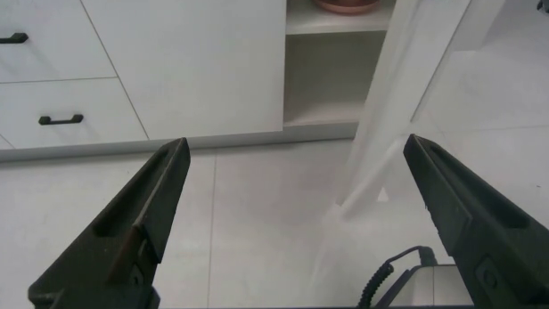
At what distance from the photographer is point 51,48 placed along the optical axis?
0.600 metres

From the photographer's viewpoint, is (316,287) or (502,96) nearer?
(316,287)

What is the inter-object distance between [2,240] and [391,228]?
1.039 meters

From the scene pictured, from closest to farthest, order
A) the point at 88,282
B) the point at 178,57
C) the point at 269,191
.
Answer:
the point at 88,282, the point at 178,57, the point at 269,191

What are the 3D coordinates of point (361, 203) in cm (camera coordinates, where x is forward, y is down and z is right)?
(83.2, 14.2, 25.1)

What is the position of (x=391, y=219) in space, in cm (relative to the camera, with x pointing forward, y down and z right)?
(80.2, 18.3, 32.8)

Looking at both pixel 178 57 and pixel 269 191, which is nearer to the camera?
pixel 178 57

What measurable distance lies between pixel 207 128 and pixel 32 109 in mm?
436

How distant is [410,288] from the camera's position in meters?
0.413

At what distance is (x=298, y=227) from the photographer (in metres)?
0.779

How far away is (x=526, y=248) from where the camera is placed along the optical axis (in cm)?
7.0

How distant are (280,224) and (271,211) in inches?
1.87

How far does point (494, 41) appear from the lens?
151.2 cm

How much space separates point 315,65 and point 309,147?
30.9 cm

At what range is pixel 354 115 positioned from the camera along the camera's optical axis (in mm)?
882

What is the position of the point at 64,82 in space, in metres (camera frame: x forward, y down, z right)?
(0.666, -0.168, -0.490)

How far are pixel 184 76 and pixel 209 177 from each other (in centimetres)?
32.3

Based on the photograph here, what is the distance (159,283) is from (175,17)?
598 mm

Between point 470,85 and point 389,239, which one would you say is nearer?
point 389,239

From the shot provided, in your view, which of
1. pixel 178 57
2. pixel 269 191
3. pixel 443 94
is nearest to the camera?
pixel 178 57

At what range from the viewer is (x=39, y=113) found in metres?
0.735

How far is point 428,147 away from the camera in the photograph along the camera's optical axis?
0.114 m

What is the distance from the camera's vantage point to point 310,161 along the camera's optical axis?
926 mm
